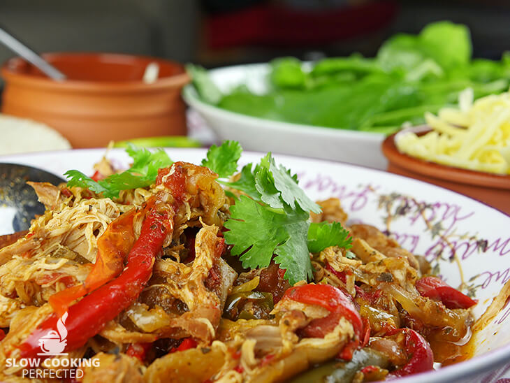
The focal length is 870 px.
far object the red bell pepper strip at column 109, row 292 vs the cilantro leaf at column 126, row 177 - the cilantro leaf
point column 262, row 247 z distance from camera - 32.3 centimetres
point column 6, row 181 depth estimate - 38.0 centimetres
